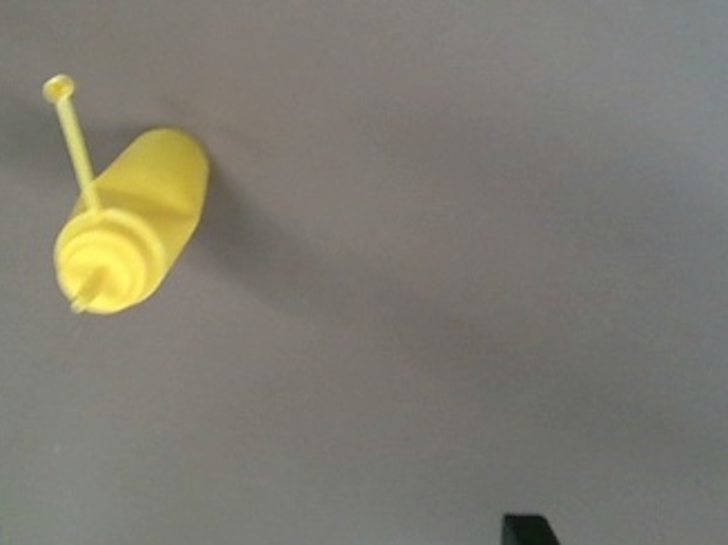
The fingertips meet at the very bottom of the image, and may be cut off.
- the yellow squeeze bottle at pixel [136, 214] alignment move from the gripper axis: Left 6.6 centimetres, up 3.5 centimetres.
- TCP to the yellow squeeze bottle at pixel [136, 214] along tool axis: 23.2 centimetres.
